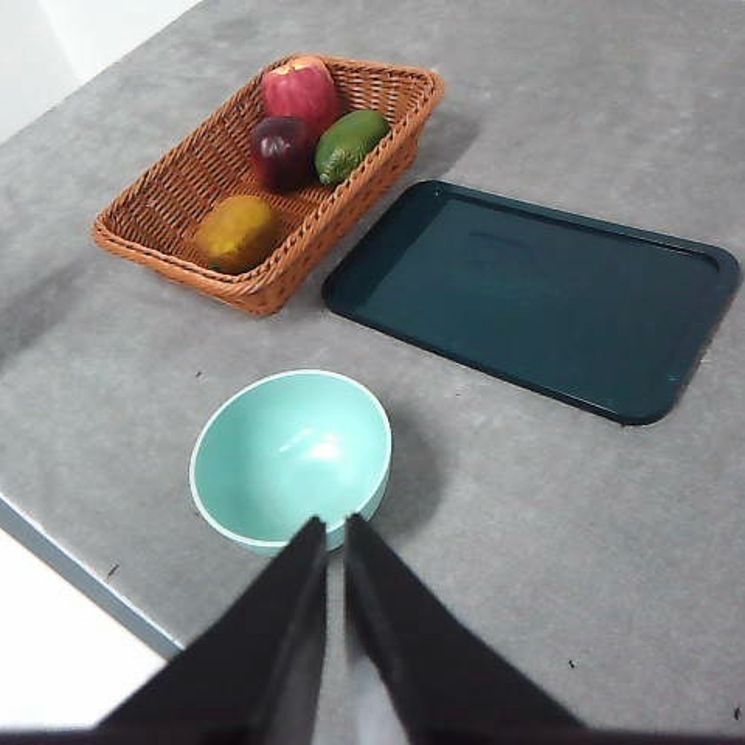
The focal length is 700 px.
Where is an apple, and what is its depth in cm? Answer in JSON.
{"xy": [298, 90], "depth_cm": 62.4}
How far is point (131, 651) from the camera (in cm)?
40.6
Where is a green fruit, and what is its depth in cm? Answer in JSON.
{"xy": [351, 143], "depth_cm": 58.3}
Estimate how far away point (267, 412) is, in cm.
45.1
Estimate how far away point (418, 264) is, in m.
0.550
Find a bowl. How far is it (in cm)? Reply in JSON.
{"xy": [291, 457], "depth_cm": 45.5}
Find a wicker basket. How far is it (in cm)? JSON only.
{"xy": [157, 218], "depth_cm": 61.5}
